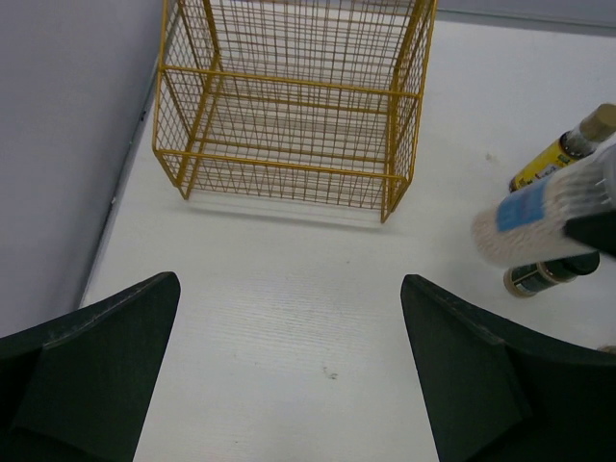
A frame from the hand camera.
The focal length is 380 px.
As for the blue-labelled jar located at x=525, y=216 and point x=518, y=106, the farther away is point x=518, y=106.
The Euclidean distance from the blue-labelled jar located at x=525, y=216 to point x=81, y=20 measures 20.0 in.
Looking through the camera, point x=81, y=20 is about 17.0 in away.
